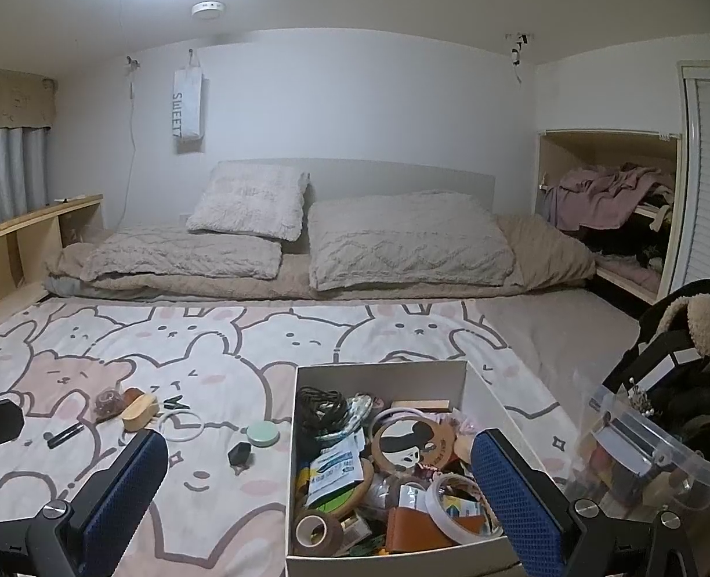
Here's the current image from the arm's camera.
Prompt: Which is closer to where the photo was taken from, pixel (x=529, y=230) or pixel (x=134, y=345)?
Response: Looks like pixel (x=134, y=345).

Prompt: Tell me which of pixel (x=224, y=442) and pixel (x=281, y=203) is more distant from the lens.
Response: Pixel (x=281, y=203), by depth.

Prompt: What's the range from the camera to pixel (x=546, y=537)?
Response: I'd say 6.1 centimetres.

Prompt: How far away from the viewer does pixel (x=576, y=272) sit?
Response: The camera is 111.3 centimetres from pixel (x=576, y=272).

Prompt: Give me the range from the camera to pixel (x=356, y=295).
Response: Somewhere near 105.0 centimetres.

